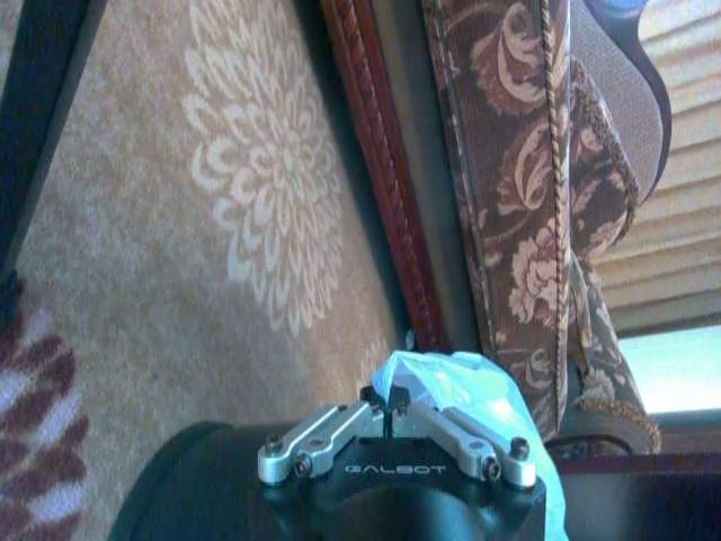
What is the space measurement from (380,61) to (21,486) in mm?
645

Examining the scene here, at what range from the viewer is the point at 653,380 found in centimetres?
241.0

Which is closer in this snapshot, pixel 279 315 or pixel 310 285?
pixel 279 315

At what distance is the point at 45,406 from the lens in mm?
260

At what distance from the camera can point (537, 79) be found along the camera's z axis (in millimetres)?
596

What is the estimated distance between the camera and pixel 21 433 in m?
0.246

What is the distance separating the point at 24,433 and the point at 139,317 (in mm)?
104

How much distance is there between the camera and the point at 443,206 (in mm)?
820

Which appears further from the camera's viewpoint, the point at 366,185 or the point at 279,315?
the point at 366,185

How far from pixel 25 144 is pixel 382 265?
918 millimetres

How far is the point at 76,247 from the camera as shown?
0.290 metres

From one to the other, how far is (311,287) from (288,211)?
11.1 centimetres

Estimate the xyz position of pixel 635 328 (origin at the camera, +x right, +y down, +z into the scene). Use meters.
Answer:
(2.246, 0.332, 3.038)

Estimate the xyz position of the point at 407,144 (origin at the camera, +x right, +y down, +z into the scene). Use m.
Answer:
(0.085, -0.202, 0.760)

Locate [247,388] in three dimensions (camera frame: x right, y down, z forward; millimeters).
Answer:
(-150, 107, 463)

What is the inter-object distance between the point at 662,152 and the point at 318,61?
174.5cm

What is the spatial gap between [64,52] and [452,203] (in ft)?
2.395

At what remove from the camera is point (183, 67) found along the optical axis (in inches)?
16.50

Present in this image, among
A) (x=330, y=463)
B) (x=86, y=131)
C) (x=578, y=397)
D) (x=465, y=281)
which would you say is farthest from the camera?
(x=578, y=397)

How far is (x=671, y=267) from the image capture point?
2.710m

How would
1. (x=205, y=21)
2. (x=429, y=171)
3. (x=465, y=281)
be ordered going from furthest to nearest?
(x=465, y=281)
(x=429, y=171)
(x=205, y=21)

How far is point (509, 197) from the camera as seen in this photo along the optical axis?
69.1 centimetres

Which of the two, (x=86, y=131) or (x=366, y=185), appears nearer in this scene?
(x=86, y=131)
